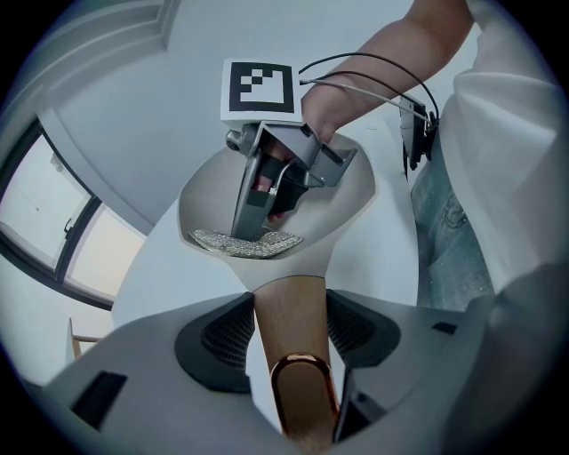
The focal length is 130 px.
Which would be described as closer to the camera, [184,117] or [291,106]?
[291,106]

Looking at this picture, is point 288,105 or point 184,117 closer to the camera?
point 288,105

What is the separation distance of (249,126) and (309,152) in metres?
0.057

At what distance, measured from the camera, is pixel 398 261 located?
16.4cm

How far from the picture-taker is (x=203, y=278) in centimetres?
20.8

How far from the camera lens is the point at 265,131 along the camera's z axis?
0.315 feet

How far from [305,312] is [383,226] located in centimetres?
20.8

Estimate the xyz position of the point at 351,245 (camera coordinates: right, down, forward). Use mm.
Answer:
(101, 31, 196)

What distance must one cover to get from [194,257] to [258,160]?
23.7cm

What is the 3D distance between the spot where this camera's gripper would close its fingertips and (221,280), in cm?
15.1

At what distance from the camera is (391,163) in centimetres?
28.0

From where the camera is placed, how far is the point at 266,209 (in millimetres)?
134

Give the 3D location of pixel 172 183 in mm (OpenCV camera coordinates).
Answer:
(-1006, -379, 953)

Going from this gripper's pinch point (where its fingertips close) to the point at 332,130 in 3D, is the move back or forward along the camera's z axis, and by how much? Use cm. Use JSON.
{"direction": "forward", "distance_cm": 2.9}

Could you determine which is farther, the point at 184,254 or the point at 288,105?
the point at 184,254

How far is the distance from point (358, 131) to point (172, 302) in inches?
29.18

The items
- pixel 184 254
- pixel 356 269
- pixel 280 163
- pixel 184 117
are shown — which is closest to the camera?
pixel 280 163

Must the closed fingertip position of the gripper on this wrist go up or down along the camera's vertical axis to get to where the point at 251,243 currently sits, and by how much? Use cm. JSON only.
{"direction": "up", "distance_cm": 3.5}

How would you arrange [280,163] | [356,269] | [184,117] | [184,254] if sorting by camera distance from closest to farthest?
[280,163] → [356,269] → [184,254] → [184,117]

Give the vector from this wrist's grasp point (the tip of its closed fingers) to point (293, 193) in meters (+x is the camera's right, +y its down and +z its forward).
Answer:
(0.002, -0.097, 0.066)

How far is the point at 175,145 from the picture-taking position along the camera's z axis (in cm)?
85.2

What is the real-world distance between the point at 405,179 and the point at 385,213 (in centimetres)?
13.5

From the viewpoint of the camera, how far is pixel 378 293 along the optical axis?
0.150 m

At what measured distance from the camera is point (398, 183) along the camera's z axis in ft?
0.793

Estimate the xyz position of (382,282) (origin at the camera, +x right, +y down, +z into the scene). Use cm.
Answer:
(13.5, 7.9, 15.7)

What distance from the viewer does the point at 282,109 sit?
0.278ft

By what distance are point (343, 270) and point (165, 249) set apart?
1.277 feet
